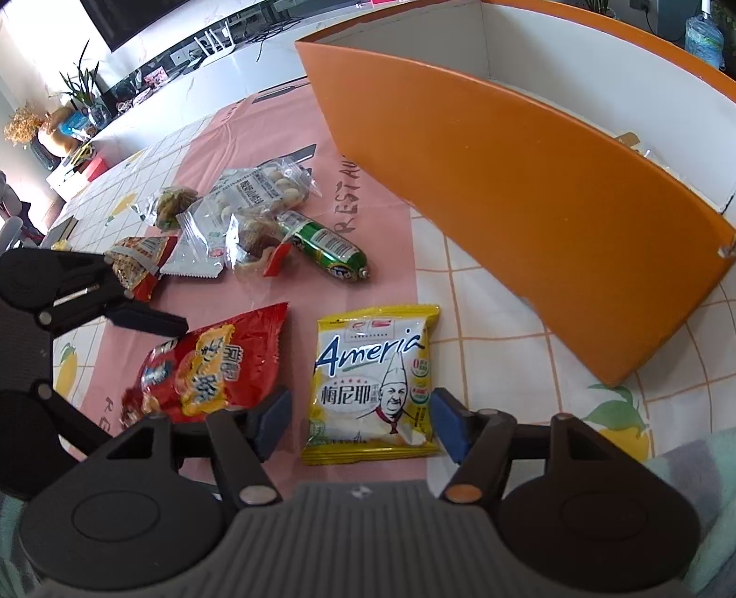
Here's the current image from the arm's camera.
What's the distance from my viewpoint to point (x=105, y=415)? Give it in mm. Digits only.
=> 215
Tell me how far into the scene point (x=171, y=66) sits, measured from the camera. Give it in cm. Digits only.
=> 146.1
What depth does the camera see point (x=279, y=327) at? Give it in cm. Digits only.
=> 19.4
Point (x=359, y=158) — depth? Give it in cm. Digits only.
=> 27.0
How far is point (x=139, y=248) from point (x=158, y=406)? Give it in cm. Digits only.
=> 15.7
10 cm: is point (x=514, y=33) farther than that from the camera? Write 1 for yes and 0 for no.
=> 1
